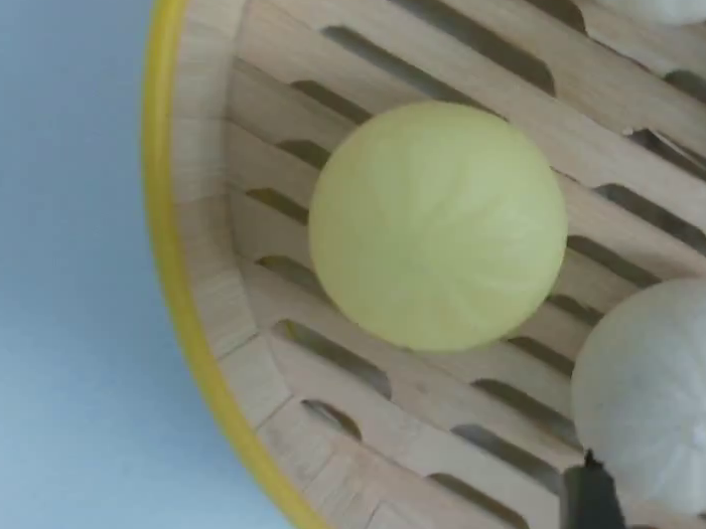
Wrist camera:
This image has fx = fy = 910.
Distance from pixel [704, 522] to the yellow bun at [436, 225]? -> 4.0 inches
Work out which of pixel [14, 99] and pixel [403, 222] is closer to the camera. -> pixel [403, 222]
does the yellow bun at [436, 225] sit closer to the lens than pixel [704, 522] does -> yes
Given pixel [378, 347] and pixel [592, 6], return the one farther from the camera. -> pixel [378, 347]
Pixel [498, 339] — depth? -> 8.5 inches
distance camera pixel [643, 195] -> 8.0 inches
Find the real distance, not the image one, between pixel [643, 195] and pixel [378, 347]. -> 2.9 inches
